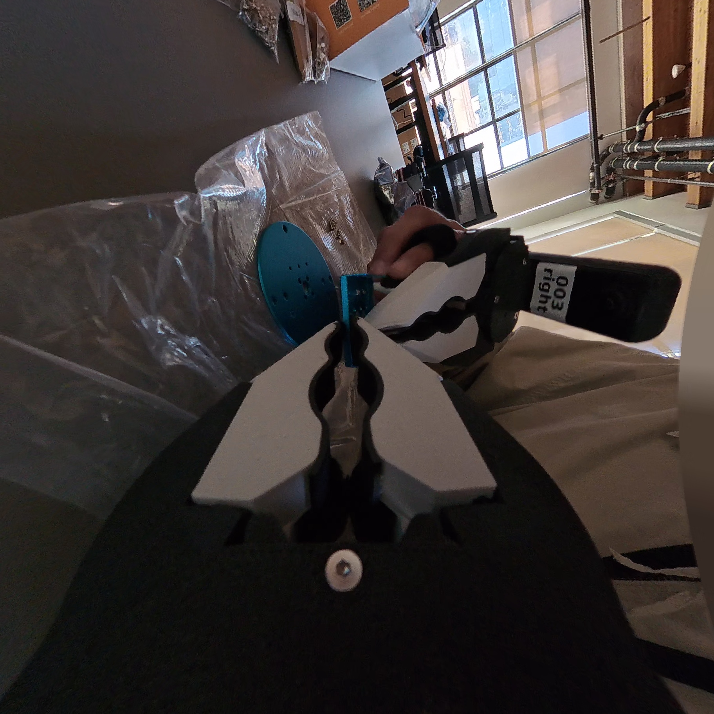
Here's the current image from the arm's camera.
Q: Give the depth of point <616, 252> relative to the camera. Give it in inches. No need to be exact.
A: 143
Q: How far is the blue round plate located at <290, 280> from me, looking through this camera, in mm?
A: 176
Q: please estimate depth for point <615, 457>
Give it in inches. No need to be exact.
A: 11
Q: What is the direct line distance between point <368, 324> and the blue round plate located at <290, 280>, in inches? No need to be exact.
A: 3
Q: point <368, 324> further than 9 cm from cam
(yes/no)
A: yes
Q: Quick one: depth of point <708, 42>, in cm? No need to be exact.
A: 295
